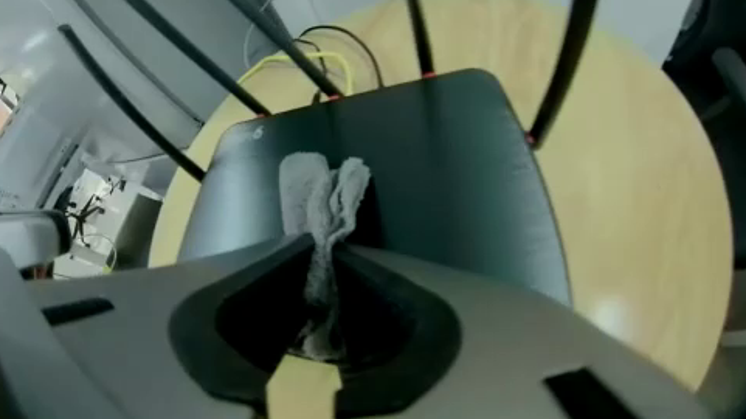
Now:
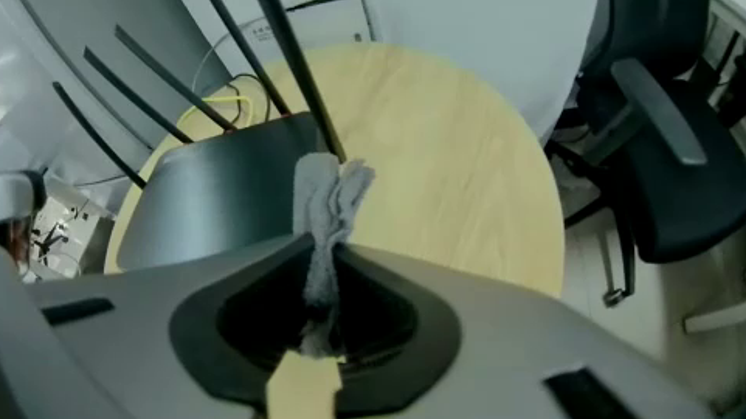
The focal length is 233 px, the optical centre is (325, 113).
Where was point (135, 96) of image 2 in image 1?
[190, 46]
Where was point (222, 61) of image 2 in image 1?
[280, 15]
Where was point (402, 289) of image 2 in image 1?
on the gripper
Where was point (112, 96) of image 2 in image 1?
[151, 59]
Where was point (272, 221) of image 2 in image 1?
[490, 249]
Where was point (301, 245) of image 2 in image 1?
on the gripper
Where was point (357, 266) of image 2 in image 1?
on the gripper
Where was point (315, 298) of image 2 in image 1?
on the gripper
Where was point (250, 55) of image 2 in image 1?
out of view
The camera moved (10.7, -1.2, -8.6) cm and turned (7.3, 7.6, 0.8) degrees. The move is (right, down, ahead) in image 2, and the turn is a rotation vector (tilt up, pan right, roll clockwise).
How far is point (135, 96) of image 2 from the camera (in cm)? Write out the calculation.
Match in image 1: (190, 46)
Lens distortion: too large to triangulate
Depth by eye: about 25.8 cm
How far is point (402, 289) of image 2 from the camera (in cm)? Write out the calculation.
Match in image 1: it moves with the camera, so can't triangulate
Depth by eye: about 6.1 cm
